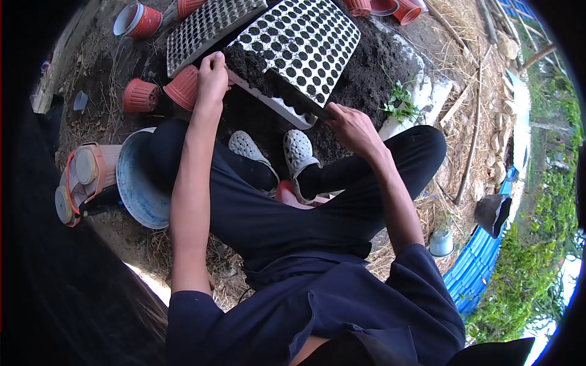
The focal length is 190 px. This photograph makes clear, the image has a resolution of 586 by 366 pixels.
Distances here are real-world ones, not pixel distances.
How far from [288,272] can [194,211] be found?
0.849ft

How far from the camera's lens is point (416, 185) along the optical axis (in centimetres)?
42.8

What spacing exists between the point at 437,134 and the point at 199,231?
22.94 inches

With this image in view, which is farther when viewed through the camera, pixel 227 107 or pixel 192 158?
pixel 227 107

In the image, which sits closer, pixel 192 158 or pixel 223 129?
pixel 192 158

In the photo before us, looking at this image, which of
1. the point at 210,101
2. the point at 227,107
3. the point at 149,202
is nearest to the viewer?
the point at 210,101

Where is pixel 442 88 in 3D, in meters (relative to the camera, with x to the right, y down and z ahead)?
(0.771, -0.549, 0.722)

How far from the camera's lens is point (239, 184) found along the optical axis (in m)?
0.393

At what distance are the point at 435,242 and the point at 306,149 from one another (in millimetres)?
1021

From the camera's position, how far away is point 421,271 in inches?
10.11

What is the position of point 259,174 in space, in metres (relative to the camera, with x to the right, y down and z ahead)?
(-0.144, -0.045, 0.611)

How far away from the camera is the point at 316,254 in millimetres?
421

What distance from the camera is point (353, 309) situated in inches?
9.00

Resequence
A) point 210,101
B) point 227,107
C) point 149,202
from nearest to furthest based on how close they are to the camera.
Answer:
point 210,101 → point 149,202 → point 227,107

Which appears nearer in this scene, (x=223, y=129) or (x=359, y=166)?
(x=359, y=166)

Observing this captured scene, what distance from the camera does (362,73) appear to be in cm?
59.9

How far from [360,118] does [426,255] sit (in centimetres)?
31.6

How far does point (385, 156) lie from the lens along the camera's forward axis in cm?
36.6

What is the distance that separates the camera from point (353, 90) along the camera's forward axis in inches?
24.59

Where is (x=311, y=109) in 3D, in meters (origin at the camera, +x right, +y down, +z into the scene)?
(0.018, -0.183, 0.413)

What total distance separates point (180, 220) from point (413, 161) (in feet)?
1.676

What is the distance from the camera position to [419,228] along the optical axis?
0.362 metres

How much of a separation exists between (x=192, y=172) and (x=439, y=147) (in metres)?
0.555
